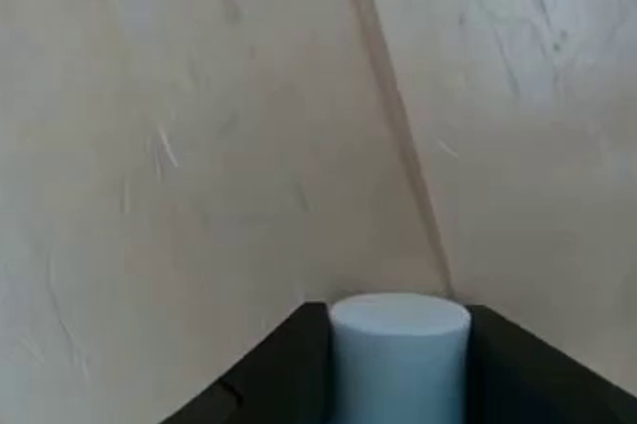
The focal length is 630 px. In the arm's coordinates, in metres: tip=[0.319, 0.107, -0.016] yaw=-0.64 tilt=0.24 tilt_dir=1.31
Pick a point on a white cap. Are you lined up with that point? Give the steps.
White cap: pixel (401, 332)
Going straight down, the gripper lands at: (396, 328)
Offset right in the picture ~ 0.001 m
Offset up in the picture ~ 0.006 m
Picture right, in the arm's axes = (cos(yaw), sin(yaw)) = (cos(-0.64), sin(-0.64)) = (0.802, -0.597)
Picture up, in the arm's axes = (-sin(yaw), cos(yaw)) = (0.597, 0.802)
Move = offset right * picture right + offset up * picture up = 0.001 * (0.802, -0.597) + 0.006 * (0.597, 0.802) = (0.004, 0.004) m
New position = tip + move = (0.319, 0.107) + (0.004, 0.004) = (0.323, 0.111) m
Distance to move = sqrt(0.004**2 + 0.004**2) = 0.006 m
Lined up (within 0.02 m)? 0.006 < 0.02, so yes
